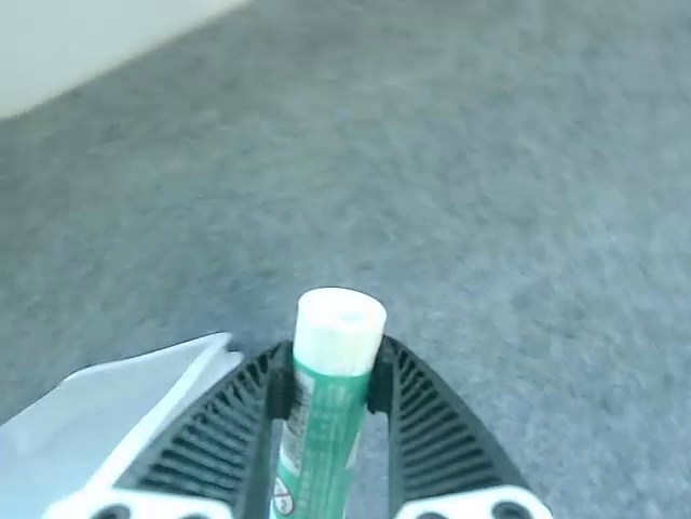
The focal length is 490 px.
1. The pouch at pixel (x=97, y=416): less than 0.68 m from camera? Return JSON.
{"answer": true}
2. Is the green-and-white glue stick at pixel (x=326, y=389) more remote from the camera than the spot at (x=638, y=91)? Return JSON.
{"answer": false}
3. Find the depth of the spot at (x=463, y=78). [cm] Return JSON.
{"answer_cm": 30.7}
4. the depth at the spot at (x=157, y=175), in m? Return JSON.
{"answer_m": 0.364}
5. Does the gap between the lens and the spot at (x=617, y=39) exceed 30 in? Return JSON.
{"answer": false}
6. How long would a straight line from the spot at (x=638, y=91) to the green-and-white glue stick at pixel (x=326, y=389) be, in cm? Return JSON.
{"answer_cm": 25.8}
